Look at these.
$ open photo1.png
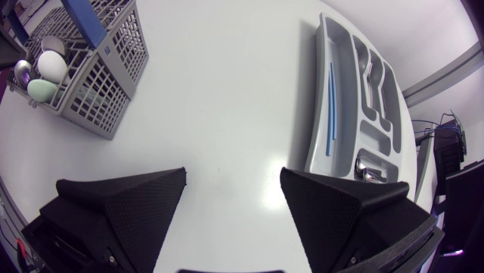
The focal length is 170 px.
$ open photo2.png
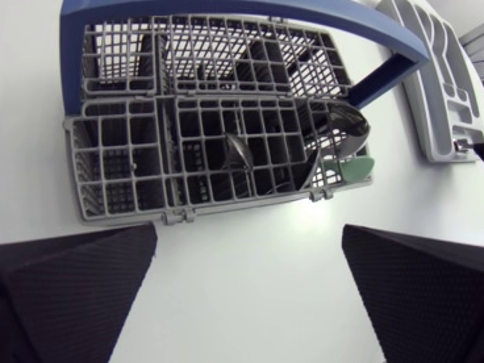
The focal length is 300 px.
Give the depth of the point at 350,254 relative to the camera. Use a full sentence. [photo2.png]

Relative to the camera, the point at 350,254 sits at a depth of 0.101 metres.

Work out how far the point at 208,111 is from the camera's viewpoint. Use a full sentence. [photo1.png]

The point at 208,111 has a depth from the camera of 0.235 metres.

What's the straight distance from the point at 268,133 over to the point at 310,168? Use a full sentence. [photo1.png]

The estimated distance from the point at 310,168 to the point at 268,133 is 0.078 metres.

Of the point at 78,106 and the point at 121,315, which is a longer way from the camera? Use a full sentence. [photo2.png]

When the point at 78,106 and the point at 121,315 are compared by camera distance, the farther is the point at 78,106.

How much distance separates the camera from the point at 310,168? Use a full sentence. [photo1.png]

Relative to the camera, the point at 310,168 sits at a depth of 0.209 metres.

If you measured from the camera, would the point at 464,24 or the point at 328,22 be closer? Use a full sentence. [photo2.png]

Between the point at 464,24 and the point at 328,22, the one that comes first in depth is the point at 328,22.

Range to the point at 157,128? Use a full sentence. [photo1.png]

The camera is separated from the point at 157,128 by 0.214 metres.

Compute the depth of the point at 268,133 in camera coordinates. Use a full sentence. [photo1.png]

Looking through the camera, the point at 268,133 is about 0.245 metres away.

